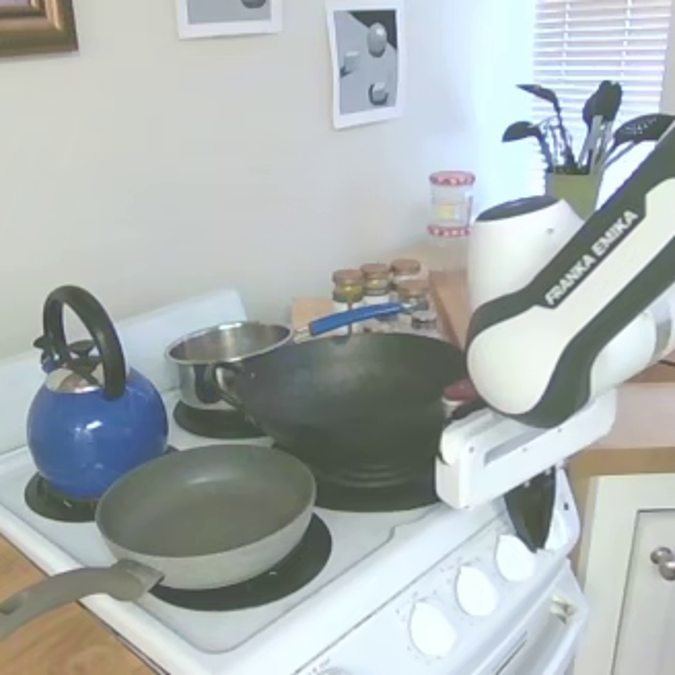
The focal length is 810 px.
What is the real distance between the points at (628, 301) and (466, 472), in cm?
25.4
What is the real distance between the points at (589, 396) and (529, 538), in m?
0.278
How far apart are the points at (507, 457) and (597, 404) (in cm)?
11.5
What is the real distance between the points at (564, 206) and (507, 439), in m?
0.206
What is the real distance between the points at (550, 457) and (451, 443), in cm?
11.4
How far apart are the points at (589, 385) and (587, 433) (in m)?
0.240
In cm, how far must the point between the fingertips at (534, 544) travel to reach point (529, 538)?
2.0
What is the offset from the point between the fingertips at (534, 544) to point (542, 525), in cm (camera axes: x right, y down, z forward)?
0.1, -2.2, -2.0
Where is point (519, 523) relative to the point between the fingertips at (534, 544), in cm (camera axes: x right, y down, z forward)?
-1.8, -2.3, -1.2
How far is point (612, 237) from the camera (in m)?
0.474
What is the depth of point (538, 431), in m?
0.728
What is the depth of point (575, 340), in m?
0.513
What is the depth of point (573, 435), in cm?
74.9
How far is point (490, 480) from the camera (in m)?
0.712
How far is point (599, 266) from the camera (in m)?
0.486
